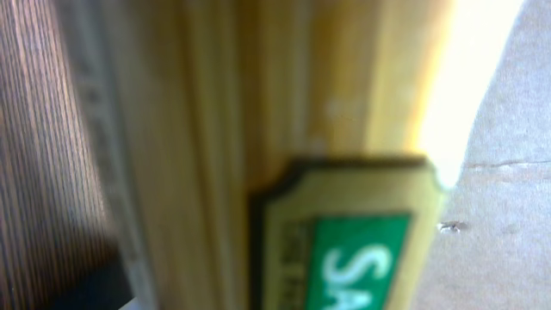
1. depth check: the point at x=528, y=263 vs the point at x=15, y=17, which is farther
The point at x=528, y=263.
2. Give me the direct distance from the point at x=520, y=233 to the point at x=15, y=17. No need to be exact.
~34 cm.
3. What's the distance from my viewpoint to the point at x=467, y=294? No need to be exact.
~21 cm.
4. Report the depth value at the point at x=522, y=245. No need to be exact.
~19 cm.
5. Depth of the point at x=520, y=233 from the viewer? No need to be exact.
~19 cm.
